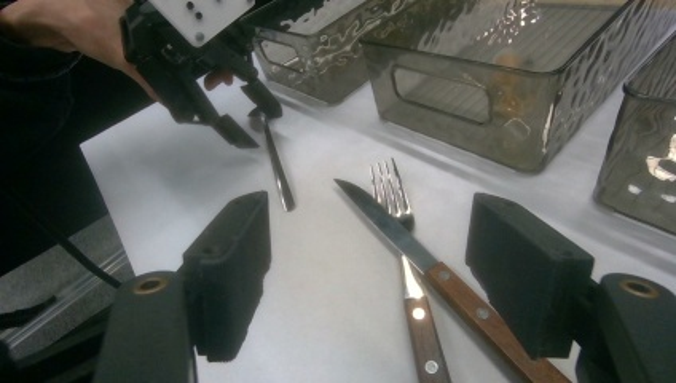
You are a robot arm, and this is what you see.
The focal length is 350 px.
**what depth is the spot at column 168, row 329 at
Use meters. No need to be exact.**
about 0.05 m

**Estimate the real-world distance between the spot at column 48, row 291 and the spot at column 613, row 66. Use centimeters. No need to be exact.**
about 172 cm

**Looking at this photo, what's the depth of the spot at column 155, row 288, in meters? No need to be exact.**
about 0.06 m

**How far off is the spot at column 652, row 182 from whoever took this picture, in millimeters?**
about 172 mm

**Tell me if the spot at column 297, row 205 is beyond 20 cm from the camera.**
yes

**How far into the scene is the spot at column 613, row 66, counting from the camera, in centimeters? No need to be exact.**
about 24 cm

